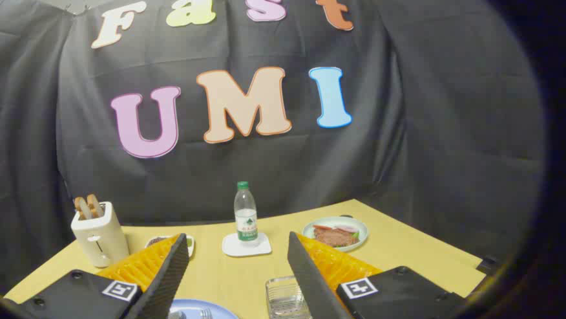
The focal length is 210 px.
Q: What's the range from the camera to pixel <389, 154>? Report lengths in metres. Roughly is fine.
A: 0.95 metres
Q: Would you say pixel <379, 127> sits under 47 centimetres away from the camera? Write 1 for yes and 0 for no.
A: 0
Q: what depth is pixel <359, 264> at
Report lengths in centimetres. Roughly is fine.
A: 10 centimetres
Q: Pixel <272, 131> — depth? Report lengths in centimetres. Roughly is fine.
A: 82 centimetres
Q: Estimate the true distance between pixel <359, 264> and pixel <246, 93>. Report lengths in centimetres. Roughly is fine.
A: 79 centimetres
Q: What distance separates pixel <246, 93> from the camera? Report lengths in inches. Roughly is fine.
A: 30 inches
